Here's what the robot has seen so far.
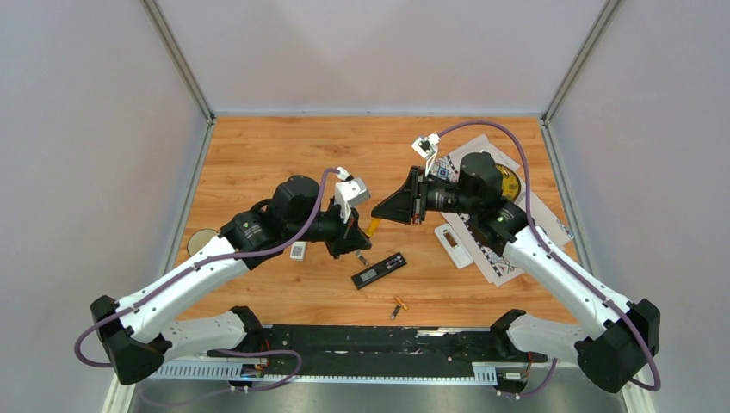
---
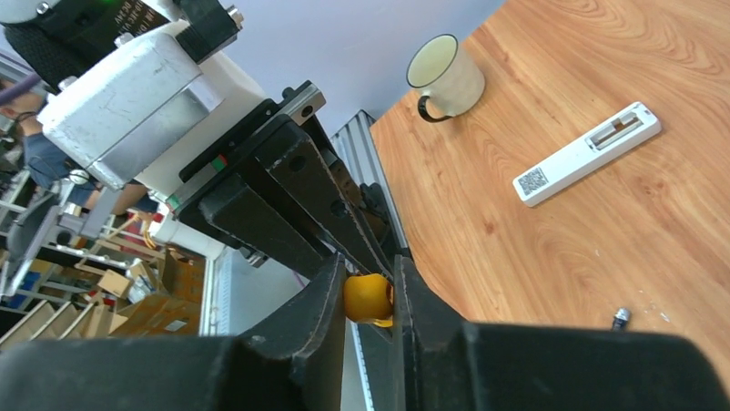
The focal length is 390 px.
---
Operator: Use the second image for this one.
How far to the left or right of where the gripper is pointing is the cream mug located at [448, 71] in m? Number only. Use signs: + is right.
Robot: +0.114
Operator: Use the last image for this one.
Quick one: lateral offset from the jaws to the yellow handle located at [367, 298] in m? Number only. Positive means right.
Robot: +0.006
